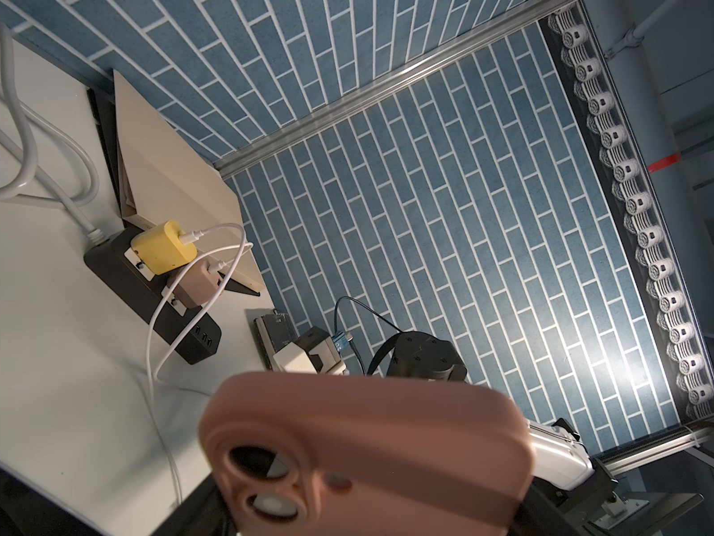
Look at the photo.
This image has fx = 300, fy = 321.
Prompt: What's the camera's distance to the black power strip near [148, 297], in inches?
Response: 12.6 in

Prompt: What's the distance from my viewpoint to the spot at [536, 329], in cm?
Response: 73.7 cm

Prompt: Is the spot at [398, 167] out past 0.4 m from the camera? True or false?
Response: true

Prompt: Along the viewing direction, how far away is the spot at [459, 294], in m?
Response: 0.750 m

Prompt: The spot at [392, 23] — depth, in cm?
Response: 59.1 cm

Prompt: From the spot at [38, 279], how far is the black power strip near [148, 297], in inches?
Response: 3.3 in

